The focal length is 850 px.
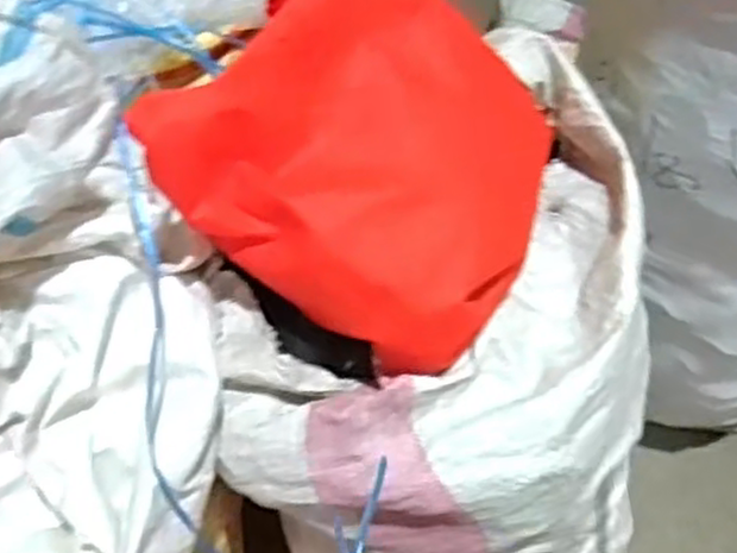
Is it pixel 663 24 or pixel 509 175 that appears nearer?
pixel 509 175

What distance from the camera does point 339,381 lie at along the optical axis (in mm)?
662

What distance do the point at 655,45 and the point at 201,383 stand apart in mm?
555

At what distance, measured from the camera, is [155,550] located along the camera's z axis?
1.971 feet

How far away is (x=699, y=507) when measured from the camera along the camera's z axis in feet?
4.31

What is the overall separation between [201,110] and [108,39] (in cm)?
24.9

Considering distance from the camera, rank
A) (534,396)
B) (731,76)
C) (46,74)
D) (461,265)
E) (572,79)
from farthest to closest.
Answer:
1. (731,76)
2. (572,79)
3. (534,396)
4. (461,265)
5. (46,74)

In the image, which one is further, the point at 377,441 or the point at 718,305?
the point at 718,305

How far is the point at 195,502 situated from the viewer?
61.9cm

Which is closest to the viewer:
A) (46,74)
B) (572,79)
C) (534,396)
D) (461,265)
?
(46,74)

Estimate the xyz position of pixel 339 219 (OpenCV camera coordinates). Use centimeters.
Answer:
(-2.0, -4.0, 58.8)

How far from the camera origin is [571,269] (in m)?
0.72

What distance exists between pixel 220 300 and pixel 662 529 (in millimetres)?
870

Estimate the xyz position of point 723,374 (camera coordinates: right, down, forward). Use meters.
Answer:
(0.459, 0.125, 1.111)

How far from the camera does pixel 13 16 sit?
526 millimetres

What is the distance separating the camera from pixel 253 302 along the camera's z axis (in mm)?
698

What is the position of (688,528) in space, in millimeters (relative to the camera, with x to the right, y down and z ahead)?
(469, 367, 1269)

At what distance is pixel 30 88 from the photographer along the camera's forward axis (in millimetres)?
507

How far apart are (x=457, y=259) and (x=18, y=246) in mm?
289

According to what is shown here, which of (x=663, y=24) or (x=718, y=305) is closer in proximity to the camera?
(x=663, y=24)

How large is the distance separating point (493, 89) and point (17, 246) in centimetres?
36.8

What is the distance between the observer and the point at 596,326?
67.8 centimetres

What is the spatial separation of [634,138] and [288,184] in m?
0.48
